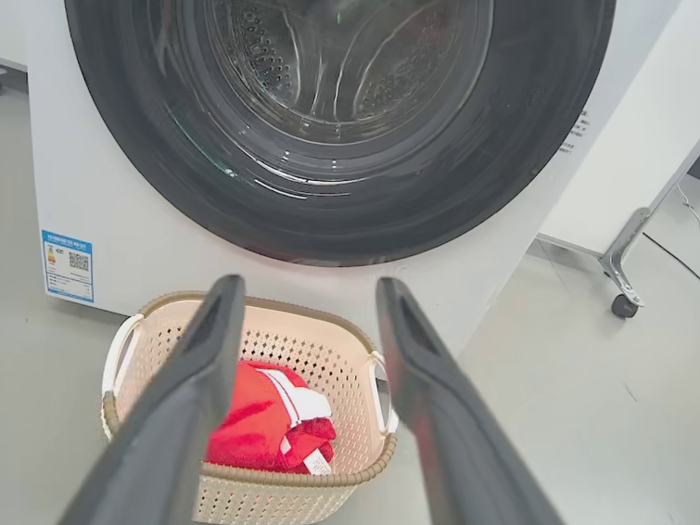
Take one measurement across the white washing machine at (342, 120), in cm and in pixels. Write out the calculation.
Actual size ≈ 53.7 cm
Edge pixels: (32, 120), (577, 120)
Size in pixels = 577 - 32 = 545 px
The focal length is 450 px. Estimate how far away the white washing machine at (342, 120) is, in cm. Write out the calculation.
Distance from the camera = focal length × actual size / size in pixels = 450 × 53.7 / 545 = 44.3 cm
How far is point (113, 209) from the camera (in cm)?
51.7
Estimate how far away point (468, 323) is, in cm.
55.5
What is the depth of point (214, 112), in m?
0.46
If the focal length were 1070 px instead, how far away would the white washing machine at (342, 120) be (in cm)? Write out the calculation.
Distance from the camera = focal length × actual size / size in pixels = 1070 × 53.7 / 545 = 105.4 cm
